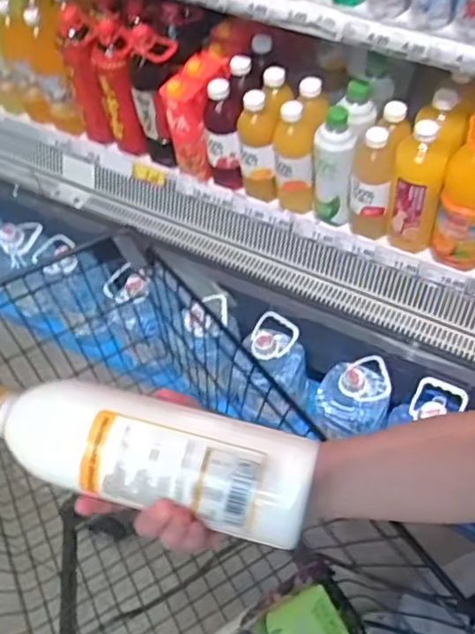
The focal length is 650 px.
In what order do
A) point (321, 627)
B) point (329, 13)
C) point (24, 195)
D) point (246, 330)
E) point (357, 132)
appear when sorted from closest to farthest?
point (321, 627) → point (329, 13) → point (357, 132) → point (246, 330) → point (24, 195)

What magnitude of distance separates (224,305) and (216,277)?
0.064 meters

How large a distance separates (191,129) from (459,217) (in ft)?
1.857

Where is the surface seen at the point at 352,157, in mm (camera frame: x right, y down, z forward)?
(202, -282, 1124)

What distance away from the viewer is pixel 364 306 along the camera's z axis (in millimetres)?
1254

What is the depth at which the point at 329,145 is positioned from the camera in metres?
1.142

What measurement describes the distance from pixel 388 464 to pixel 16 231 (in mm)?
1281

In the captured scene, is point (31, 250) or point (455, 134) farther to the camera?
point (31, 250)

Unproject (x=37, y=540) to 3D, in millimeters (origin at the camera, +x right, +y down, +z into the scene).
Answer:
(-288, 324, 982)

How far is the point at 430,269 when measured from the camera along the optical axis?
1.201 m

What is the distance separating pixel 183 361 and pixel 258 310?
0.291 m

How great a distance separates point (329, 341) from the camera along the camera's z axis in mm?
1267

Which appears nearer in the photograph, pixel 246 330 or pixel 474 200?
pixel 474 200

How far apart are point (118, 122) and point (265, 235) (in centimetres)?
41.0

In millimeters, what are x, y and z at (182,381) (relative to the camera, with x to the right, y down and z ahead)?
(-92, 109, 1127)

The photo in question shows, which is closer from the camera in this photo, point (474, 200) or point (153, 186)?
point (474, 200)

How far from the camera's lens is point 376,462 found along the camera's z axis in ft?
1.552

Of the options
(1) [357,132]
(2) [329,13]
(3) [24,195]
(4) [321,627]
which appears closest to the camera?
(4) [321,627]

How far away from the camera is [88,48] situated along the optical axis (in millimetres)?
1329

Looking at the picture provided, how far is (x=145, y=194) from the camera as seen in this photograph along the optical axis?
58.45 inches

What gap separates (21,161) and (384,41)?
3.067 feet

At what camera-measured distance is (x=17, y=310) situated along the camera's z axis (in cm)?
91.8

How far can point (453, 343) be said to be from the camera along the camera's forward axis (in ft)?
3.869
